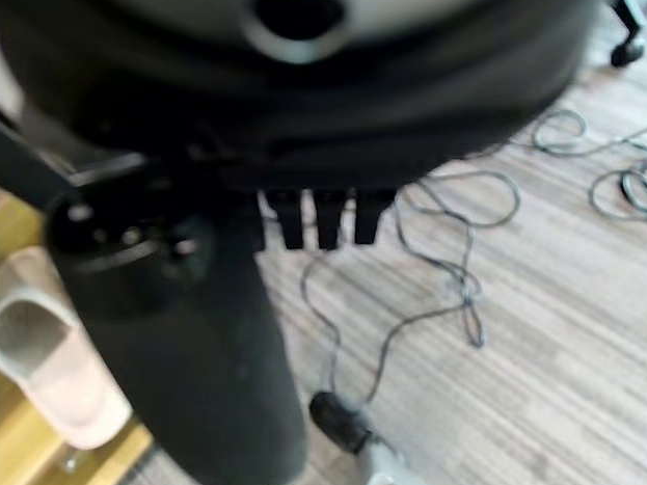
How far off is the spot at (277, 373) from whoever took this picture in meters? -> 0.101
How far off is the spot at (221, 305) from whoever took this picture in meters? -> 0.077
How far off is the spot at (623, 142) from whoever took this picture in meters? -> 0.634
How far off is the spot at (603, 473) from whoever took this picture in meters? -> 0.419
